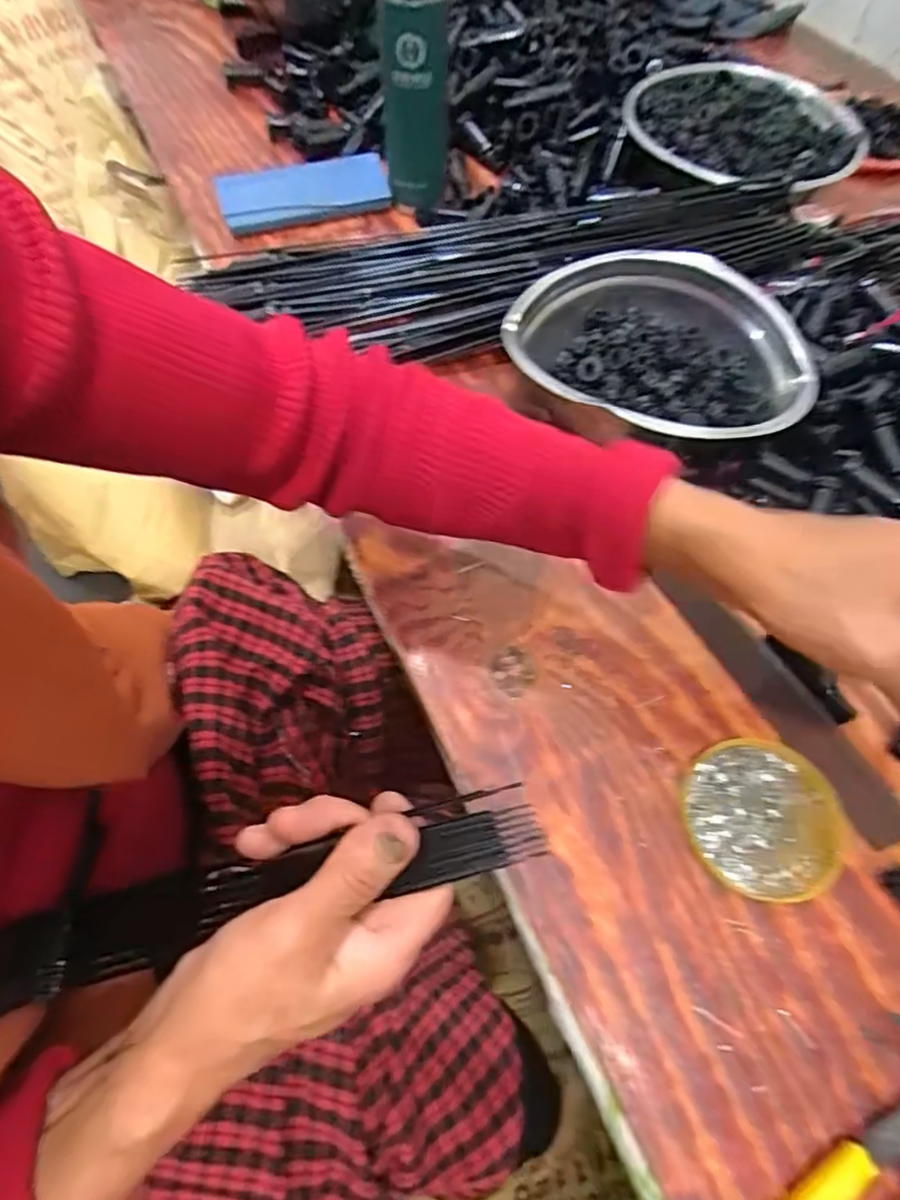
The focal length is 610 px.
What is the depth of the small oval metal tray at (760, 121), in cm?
58.9
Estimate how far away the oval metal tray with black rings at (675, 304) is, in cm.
45.2
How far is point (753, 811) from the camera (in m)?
0.33
